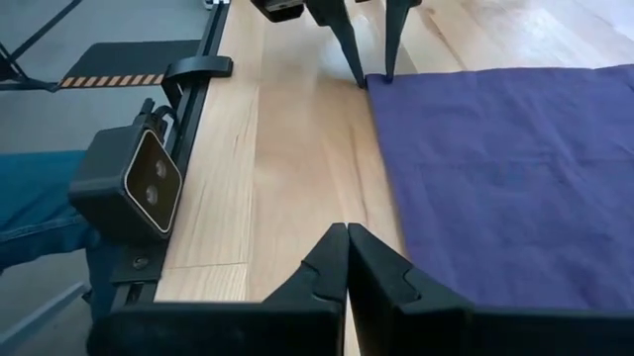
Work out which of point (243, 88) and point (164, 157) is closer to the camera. point (164, 157)
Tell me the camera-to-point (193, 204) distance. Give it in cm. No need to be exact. 19 cm
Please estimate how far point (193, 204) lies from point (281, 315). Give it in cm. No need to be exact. 17 cm
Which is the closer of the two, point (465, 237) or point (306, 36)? point (465, 237)
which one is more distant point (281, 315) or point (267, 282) point (267, 282)
